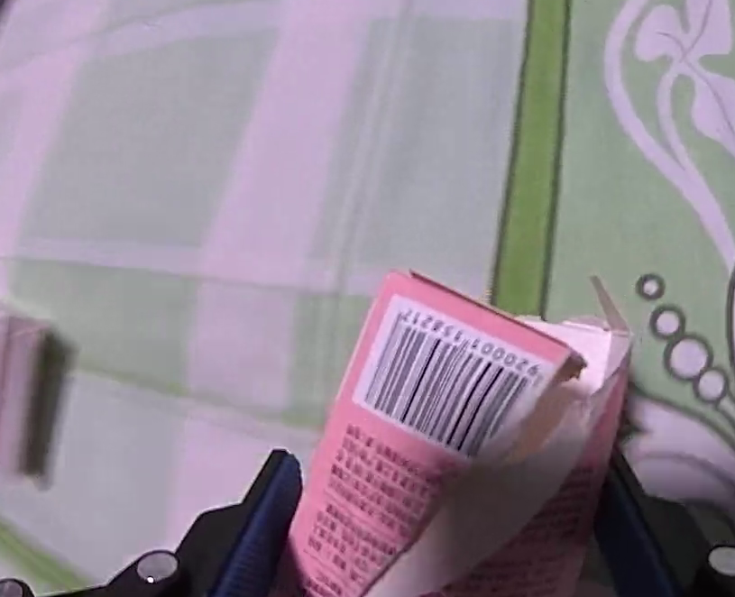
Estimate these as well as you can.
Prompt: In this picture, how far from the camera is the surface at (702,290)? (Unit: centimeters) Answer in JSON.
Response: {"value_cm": 13.2}

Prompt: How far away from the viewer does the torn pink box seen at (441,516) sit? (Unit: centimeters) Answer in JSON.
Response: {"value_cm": 9.2}

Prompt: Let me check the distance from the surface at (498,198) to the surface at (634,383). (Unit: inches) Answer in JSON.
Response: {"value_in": 2.6}

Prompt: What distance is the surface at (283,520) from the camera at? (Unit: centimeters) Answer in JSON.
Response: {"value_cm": 10.5}

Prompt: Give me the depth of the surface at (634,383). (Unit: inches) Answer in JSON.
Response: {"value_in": 5.3}

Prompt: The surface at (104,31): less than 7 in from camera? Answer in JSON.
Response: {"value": false}

